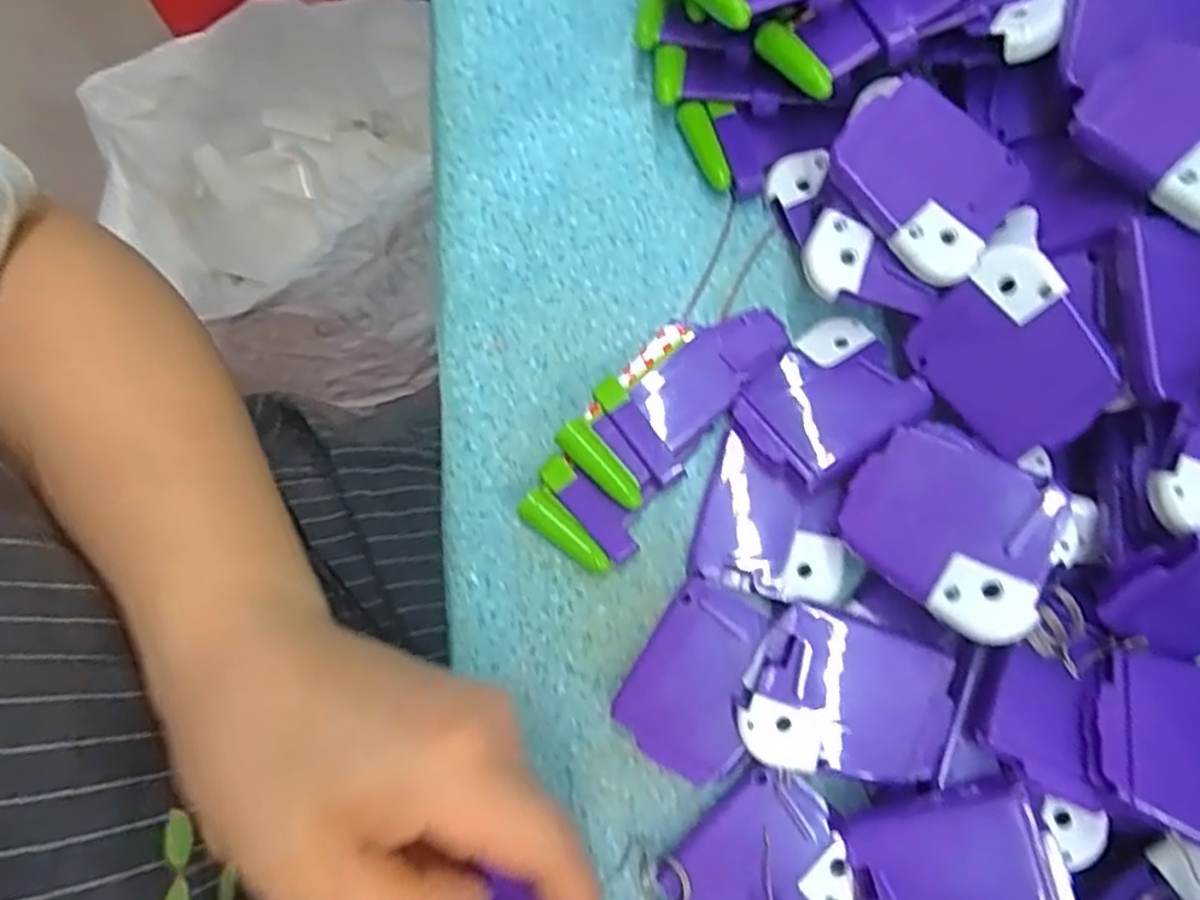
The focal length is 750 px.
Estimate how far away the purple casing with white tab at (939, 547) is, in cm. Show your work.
Edges: (857, 470), (1046, 583)
True span ≈ 6.8 cm
Span in the image = √((1046 − 857)² + (583 − 470)²) = 220 px
Depth = focal length × true span ÷ span in the image = 750 × 6.8 ÷ 220 = 23.2 cm
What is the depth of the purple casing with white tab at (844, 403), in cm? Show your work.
Edges: (761, 456), (883, 346)
True span ≈ 5.8 cm
Span in the image = √((883 − 761)² + (456 − 346)²) = 164 px
Depth = focal length × true span ÷ span in the image = 750 × 5.8 ÷ 164 = 26.5 cm
